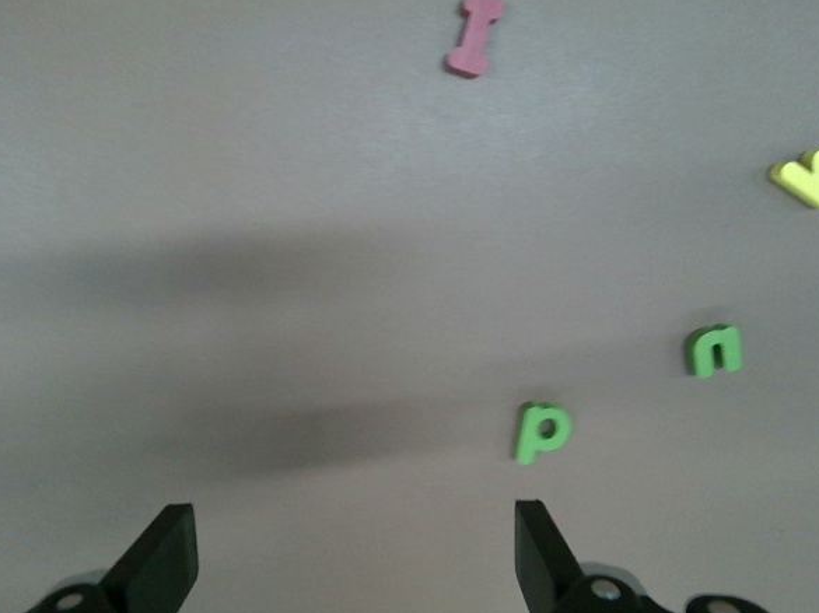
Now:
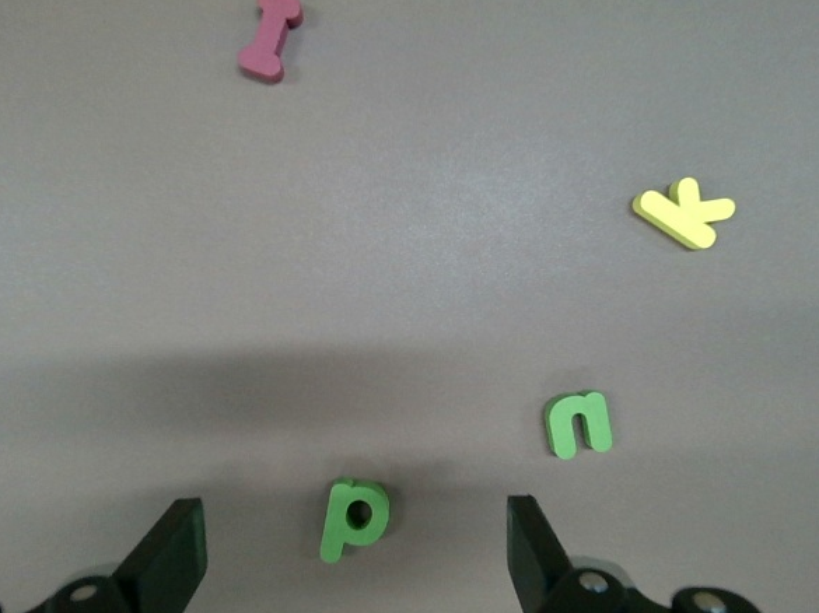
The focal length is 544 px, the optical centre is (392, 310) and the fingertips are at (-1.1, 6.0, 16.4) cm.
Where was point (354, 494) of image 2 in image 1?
[544, 414]
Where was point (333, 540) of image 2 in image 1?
[526, 448]
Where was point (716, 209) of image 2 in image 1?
out of view
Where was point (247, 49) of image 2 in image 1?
[454, 49]
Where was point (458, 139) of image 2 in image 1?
[626, 121]
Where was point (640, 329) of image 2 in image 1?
[768, 275]
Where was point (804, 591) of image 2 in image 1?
out of view
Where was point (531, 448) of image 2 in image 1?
[676, 370]
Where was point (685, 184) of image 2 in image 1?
out of view
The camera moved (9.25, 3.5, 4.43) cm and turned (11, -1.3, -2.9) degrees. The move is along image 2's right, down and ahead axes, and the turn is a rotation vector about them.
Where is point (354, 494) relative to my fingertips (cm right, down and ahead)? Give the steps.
In image 1: (544, 414)
Lens distortion: small
With the camera's turn undone = (544, 414) rotated by (-11, 1.3, 2.9) degrees = (558, 538)
Disparity in x = 558 - 354 = 204 px
Pixels from centre = 558 - 392 = 166 px
Depth = (focal length · move right - pixels from centre · move ahead) / disparity = (544 · 9.25 - 166 · 4.43) / 204 = (5032 - 735.38) / 204 = 4296.62 / 204 = 21.1 cm
Right of the camera = (x - centre x) · depth / focal length = (354 - 392) · 21.1 / 544 = -1.5 cm
Down from the camera = (y - centre y) · depth / focal length = (494 - 310) · 21.1 / 544 = 7.1 cm
From the fingertips = (right, down, depth) - fingertips = (-1.5, 7.1, 21.1) - (-1.1, 6.0, 16.4) = (-0.4, 1.1, 4.7) cm
Is that point where the fingertips would close? no
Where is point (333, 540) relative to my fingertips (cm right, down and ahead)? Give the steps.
In image 1: (526, 448)
Lens distortion: small
With the camera's turn undone = (526, 448) rotated by (-11, 1.3, 2.9) degrees = (539, 575)
Disparity in x = 539 - 333 = 206 px
Pixels from centre = 539 - 392 = 147 px
Depth = (focal length · move right - pixels from centre · move ahead) / disparity = (544 · 9.25 - 147 · 4.43) / 206 = (5032 - 651.21) / 206 = 4380.79 / 206 = 21.3 cm
Right of the camera = (x - centre x) · depth / focal length = (333 - 392) · 21.3 / 544 = -2.3 cm
Down from the camera = (y - centre y) · depth / focal length = (540 - 310) · 21.3 / 544 = 9.0 cm
From the fingertips = (right, down, depth) - fingertips = (-2.3, 9.0, 21.3) - (-1.1, 6.0, 16.4) = (-1.2, 3.0, 4.9) cm
Is that point where the fingertips would close? no
